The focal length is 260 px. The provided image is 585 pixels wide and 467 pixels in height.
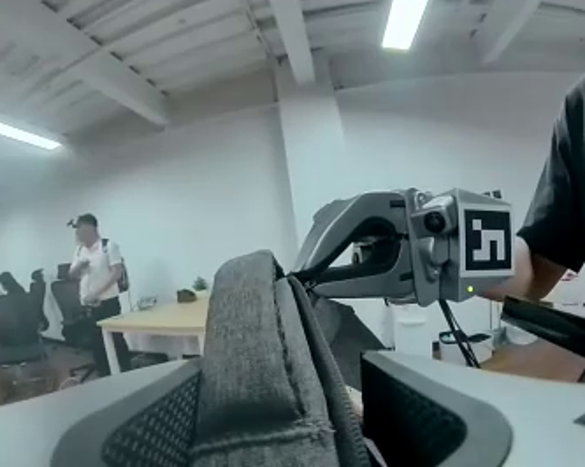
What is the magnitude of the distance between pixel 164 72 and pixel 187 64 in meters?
0.256

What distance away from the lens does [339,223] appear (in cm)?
20.3

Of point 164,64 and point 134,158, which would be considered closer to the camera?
point 164,64

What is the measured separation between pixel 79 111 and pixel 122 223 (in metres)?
1.417

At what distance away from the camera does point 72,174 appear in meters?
2.820

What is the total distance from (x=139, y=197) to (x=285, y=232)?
5.522 ft

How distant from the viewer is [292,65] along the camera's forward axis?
6.245ft

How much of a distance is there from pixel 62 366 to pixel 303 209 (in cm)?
297.9

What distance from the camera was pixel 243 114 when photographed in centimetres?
251.7

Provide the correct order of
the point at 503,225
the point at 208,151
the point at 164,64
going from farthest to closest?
the point at 208,151, the point at 164,64, the point at 503,225

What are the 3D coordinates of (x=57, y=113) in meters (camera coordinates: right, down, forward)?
(-2.676, -1.354, 2.245)

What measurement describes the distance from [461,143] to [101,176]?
3942 mm

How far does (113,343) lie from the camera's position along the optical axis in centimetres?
166.7

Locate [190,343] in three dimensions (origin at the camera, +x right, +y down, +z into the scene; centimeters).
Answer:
(-101.6, 110.8, 246.1)

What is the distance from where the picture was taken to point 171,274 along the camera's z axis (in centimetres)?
258.6

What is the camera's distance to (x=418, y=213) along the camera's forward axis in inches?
8.09

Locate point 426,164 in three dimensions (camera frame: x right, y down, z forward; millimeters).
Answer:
(1212, -624, 2217)

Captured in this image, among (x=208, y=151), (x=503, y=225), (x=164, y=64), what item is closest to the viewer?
(x=503, y=225)

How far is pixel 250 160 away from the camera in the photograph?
250.6 cm

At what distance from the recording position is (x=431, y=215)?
202 mm

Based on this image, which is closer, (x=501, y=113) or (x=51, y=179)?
(x=501, y=113)

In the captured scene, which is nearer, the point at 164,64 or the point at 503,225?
the point at 503,225

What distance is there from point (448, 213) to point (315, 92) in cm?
239.9
